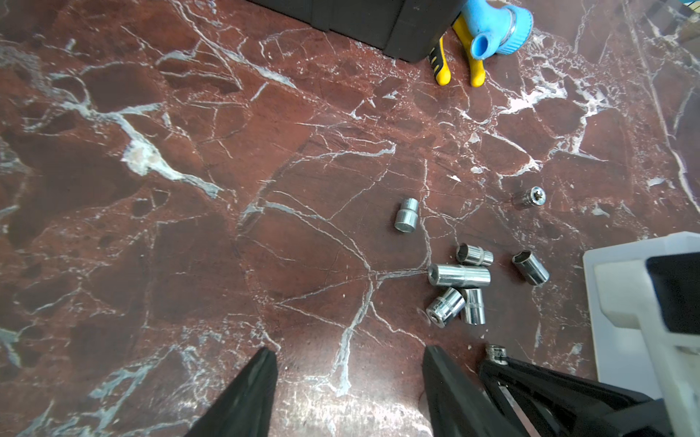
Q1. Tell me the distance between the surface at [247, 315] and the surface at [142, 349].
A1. It comes to 0.061 m.

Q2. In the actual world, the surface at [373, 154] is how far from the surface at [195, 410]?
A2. Estimated: 0.210 m.

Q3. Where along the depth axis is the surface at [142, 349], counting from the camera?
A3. Roughly 0.150 m.

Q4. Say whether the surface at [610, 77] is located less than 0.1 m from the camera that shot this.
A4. no

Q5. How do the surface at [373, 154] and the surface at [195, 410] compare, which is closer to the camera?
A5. The surface at [195, 410] is in front.

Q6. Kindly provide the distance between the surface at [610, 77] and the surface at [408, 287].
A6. ~0.390 m

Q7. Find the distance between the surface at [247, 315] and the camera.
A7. Somewhere near 0.167 m.

